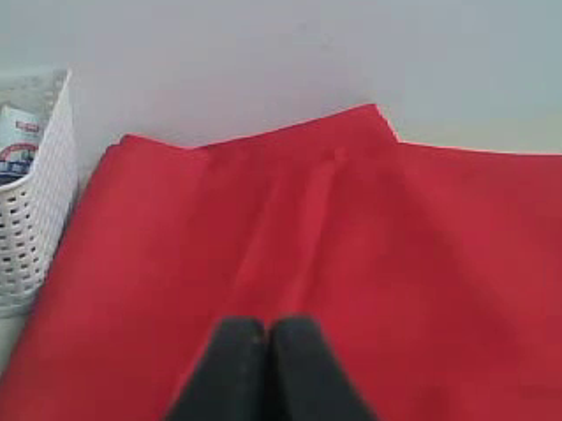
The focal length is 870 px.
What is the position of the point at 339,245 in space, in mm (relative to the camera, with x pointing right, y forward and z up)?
(36, 550, -22)

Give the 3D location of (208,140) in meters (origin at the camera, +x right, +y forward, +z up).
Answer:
(-0.060, 0.714, 0.058)

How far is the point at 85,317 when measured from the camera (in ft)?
1.64

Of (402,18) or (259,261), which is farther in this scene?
(402,18)

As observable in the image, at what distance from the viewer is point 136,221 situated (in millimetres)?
594

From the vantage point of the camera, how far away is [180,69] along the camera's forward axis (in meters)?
0.68

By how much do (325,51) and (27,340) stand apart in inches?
13.00

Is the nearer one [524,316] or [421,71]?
[524,316]

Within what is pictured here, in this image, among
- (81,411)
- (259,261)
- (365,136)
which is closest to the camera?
(81,411)

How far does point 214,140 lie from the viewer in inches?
28.15

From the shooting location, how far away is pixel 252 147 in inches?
27.35

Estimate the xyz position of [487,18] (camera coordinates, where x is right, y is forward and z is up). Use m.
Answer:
(0.163, 0.682, 0.152)

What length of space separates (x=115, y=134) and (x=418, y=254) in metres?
0.29

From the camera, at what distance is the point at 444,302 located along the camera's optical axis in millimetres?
490

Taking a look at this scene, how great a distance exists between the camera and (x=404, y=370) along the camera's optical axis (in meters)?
0.44

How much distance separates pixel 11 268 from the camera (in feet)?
1.69

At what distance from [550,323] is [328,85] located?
0.982 ft

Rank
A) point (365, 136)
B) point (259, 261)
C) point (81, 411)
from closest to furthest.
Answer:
point (81, 411) → point (259, 261) → point (365, 136)

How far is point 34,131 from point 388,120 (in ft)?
0.94

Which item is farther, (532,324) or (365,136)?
(365,136)

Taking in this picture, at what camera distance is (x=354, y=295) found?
0.50 m

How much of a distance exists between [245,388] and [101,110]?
24.47 inches

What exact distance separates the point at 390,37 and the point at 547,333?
30.4 centimetres
